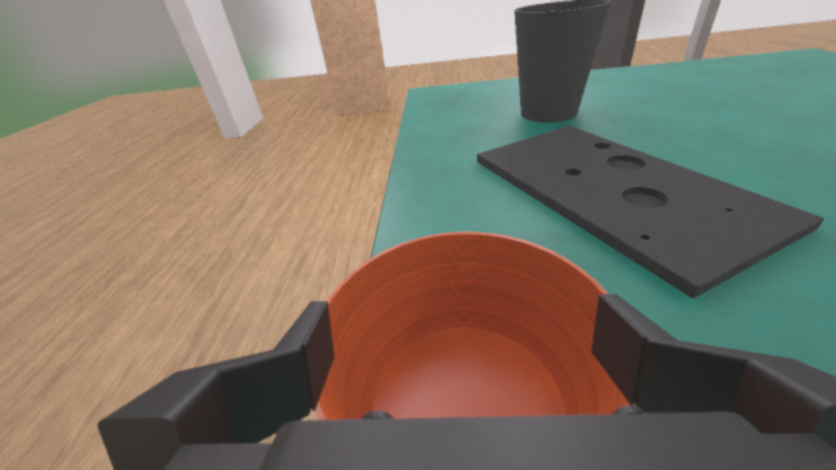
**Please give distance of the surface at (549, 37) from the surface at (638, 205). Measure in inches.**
about 8 inches

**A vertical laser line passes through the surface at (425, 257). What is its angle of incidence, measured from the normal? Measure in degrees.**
about 83°

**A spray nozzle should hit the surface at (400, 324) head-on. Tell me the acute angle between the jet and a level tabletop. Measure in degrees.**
about 16°

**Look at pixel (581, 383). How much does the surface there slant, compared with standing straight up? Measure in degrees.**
about 16°

